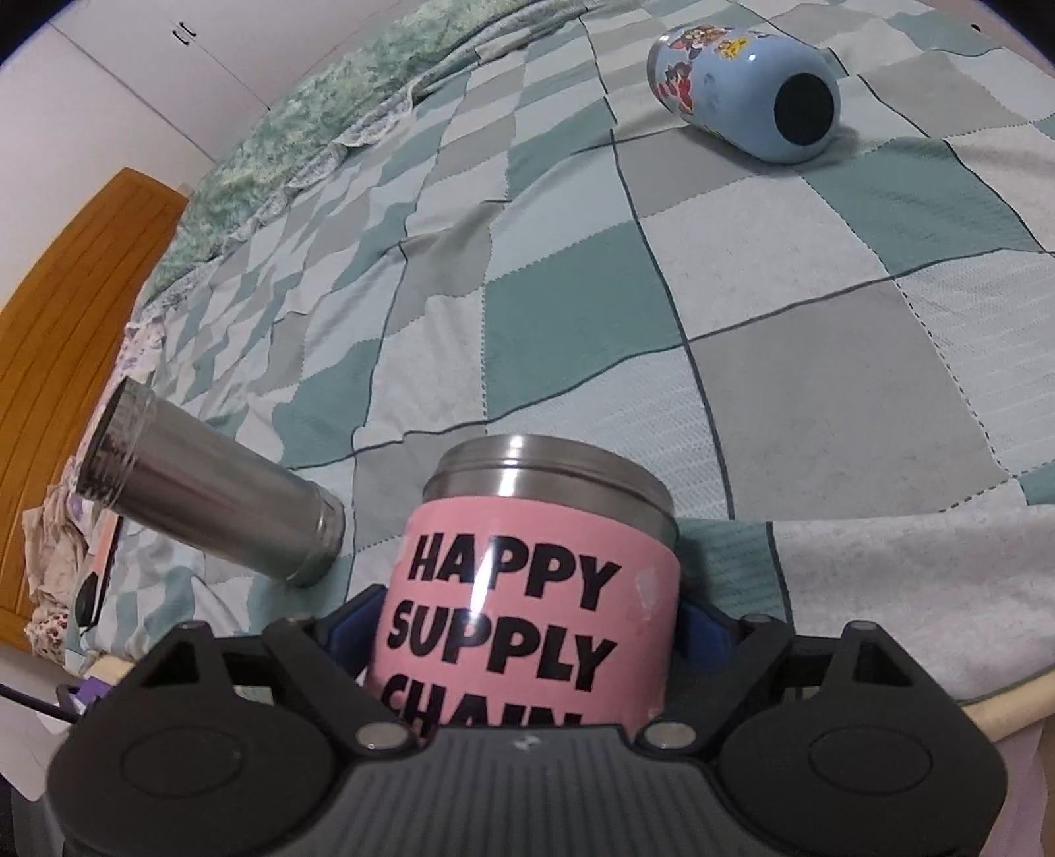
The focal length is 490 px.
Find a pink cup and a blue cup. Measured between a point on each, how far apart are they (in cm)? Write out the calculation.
Pink cup: pixel (533, 599), depth: about 8.9 cm
Blue cup: pixel (763, 93), depth: about 17.0 cm
Difference in the image plane: about 24.5 cm
Depth difference = 17.0 - 8.9 = 8.1 cm
Total distance = sqrt(difference in the image plane^2 + depth difference^2) = sqrt(24.5^2 + 8.1^2) = 25.8 cm
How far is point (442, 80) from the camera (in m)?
0.616
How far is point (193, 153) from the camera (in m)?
1.546
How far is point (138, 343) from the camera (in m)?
0.905
